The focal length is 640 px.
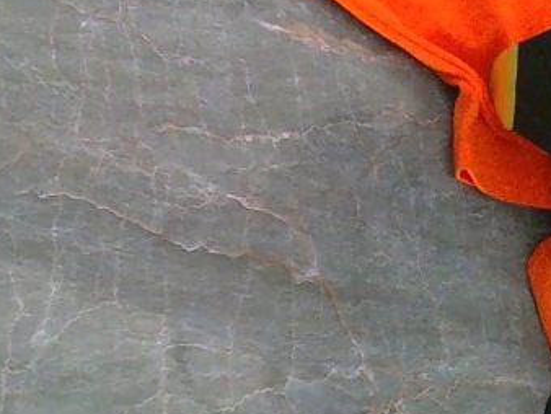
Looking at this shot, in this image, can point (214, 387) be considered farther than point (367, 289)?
No

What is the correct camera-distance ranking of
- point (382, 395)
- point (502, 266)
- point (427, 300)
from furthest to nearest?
point (502, 266) > point (427, 300) > point (382, 395)

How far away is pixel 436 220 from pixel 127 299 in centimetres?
13.1

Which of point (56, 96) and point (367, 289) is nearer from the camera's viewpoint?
point (56, 96)

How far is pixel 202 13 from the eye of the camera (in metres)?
0.244

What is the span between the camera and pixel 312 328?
219 millimetres

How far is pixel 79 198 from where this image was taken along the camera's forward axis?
196 mm

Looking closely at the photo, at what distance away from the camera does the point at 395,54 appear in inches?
11.25

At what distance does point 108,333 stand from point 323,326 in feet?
0.244

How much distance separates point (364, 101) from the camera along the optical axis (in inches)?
10.51

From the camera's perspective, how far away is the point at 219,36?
243mm

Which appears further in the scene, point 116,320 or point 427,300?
point 427,300

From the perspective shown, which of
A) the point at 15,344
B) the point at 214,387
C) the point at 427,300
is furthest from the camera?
the point at 427,300

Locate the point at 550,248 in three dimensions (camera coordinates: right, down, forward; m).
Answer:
(0.114, 0.017, 0.279)

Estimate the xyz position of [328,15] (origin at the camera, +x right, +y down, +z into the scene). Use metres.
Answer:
(0.022, -0.082, 0.275)

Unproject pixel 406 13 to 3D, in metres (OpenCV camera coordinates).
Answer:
(0.056, -0.084, 0.283)

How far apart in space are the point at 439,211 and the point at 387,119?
1.68 inches

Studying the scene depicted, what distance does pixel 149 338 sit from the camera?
192 mm

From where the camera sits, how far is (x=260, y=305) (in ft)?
0.699

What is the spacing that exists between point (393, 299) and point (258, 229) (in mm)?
58

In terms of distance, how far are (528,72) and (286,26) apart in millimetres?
96

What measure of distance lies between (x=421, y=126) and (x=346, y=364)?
0.110 meters

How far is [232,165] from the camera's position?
0.226 meters
